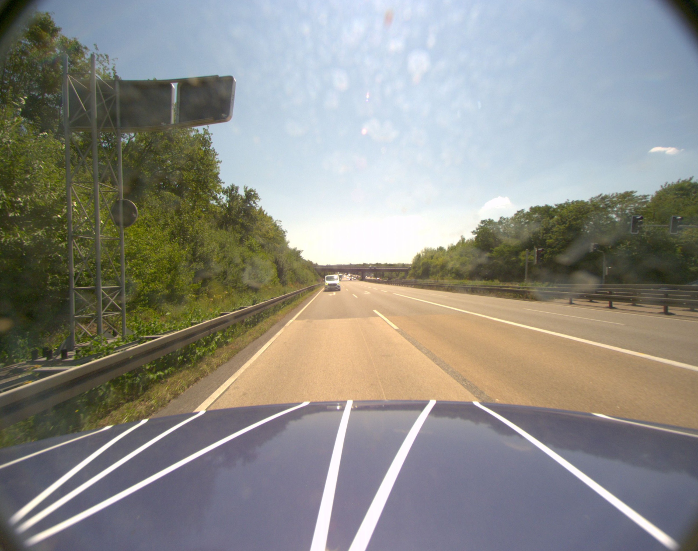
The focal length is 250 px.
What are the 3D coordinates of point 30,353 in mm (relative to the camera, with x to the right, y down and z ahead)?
(-6612, 1556, 5071)

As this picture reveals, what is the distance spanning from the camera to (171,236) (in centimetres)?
1202

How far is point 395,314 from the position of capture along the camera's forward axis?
1078cm

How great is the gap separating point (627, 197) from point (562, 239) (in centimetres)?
966

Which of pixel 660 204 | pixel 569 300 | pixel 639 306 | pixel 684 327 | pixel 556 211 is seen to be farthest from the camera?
pixel 556 211

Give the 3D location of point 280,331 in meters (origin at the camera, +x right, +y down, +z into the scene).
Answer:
(-2.28, 1.73, 8.00)

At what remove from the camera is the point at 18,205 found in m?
4.77

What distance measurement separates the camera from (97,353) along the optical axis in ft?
14.0

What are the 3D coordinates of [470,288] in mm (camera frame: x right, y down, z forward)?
(11780, 1045, 24144)

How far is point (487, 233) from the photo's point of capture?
195 feet

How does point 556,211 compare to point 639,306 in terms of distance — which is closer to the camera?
point 639,306

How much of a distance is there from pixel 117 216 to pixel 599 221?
55460 millimetres

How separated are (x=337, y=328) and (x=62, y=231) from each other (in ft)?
22.8

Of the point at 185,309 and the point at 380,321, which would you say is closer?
the point at 380,321

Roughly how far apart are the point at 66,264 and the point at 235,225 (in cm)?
2621

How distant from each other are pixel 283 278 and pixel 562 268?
4681cm

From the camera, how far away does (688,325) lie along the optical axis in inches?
333

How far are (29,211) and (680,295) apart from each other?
20.7 m

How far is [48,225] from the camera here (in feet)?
17.0

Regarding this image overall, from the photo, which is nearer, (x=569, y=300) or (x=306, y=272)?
(x=569, y=300)

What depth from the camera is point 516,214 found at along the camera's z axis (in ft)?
171

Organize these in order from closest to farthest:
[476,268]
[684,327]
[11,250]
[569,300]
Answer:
[11,250]
[684,327]
[569,300]
[476,268]

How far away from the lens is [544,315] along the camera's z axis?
10.4 meters
